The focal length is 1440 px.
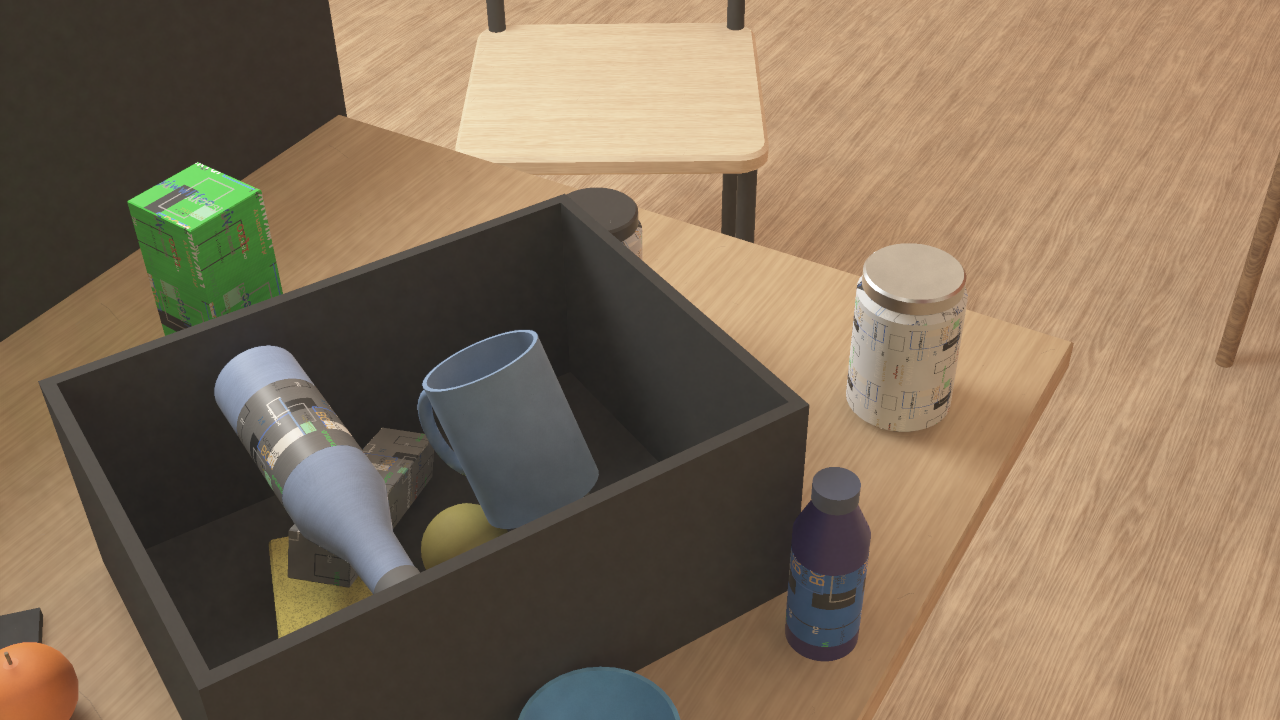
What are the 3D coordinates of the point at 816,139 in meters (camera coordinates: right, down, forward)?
(0.358, -0.447, 2.909)

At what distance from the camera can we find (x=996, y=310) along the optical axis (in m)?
2.457

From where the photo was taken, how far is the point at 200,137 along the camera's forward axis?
4.516 ft

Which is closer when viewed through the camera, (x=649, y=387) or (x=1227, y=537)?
(x=649, y=387)

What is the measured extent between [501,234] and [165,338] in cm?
25.5

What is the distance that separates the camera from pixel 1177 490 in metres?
2.112

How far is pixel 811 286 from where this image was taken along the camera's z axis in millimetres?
1292

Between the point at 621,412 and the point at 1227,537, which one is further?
the point at 1227,537

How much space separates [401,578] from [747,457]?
226 mm

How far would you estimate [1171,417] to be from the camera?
7.340 ft

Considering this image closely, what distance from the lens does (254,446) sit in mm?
919

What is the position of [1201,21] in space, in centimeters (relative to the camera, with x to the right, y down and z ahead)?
(129.1, -77.8, 329.9)

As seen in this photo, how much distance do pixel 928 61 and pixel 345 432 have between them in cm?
249.5

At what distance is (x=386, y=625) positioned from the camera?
0.793m

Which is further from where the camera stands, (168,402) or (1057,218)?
(1057,218)

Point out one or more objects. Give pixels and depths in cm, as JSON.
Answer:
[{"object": "jar", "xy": [906, 337], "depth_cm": 107.2}]

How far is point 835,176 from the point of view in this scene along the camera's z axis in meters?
2.799

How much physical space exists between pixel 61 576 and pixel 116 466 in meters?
0.104
